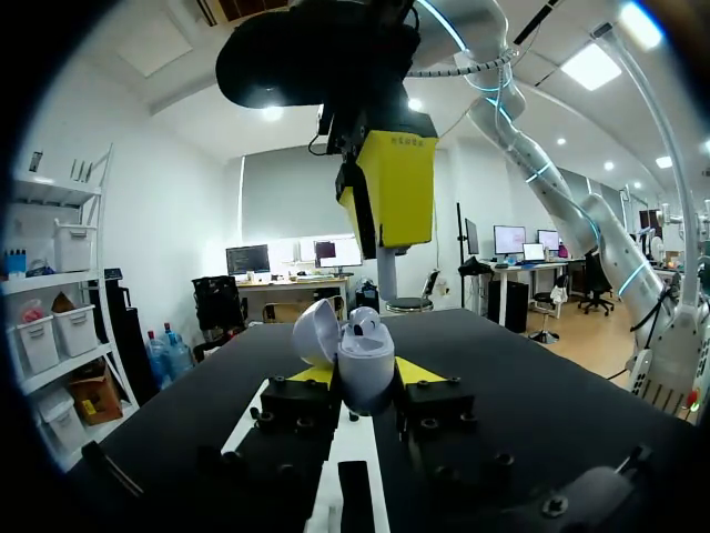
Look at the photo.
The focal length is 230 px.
Answer this for the image: the point at (382, 282) closer to the camera than the point at (421, 335)? (yes/no)
Answer:
Yes
what is distance of the point at (498, 446) to the camera
A rough figure will do. Say it as you would aloud.
Answer:
One hundred fifty-one millimetres
Does the point at (475, 379) or the point at (531, 249) sit farther from the camera?
Answer:
The point at (531, 249)
Would you say the point at (287, 202) sits under 1700 millimetres away from the camera? (yes/no)
Answer:
No
How far away from the viewer does the point at (252, 225) sit? A rough figure will do. Say it as you would aloud.
Answer:
Two thousand seven hundred seventy-six millimetres
Between the point at (252, 225) and the point at (498, 446), how far is it? A rough figure will do. Say it as you would aloud.
Answer:
Three thousand one hundred seventy-seven millimetres
